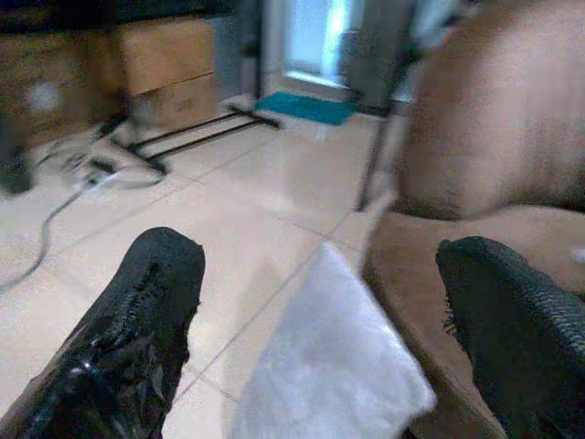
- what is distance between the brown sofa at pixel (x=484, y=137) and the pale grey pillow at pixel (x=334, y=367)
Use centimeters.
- About 38.3 cm
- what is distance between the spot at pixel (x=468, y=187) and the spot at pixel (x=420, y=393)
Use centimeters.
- About 32.2 cm
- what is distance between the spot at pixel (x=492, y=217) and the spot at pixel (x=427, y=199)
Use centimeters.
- About 12.7 cm
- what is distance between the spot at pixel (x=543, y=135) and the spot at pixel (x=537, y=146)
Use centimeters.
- About 1.8 cm
